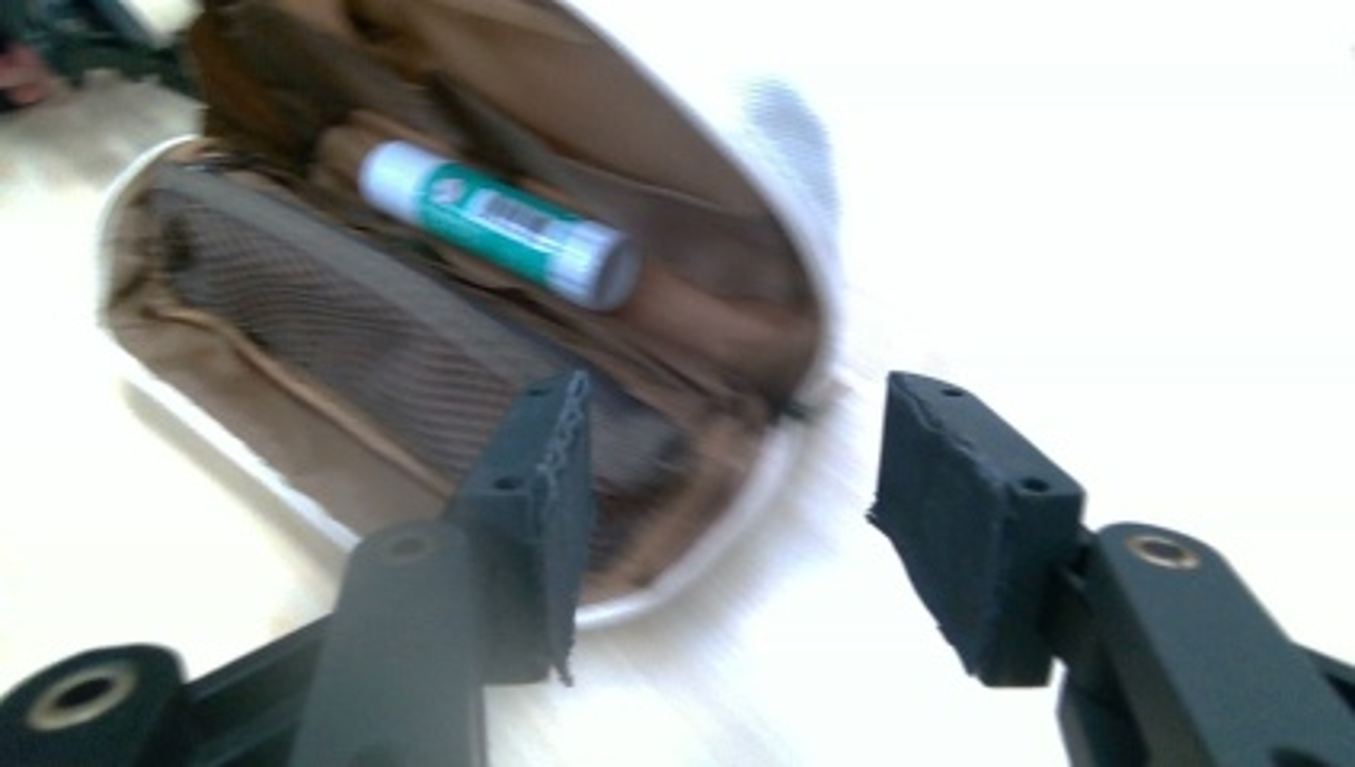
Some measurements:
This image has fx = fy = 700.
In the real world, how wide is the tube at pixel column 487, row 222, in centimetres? 2.2 centimetres
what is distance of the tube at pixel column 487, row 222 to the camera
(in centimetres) 20.8 centimetres
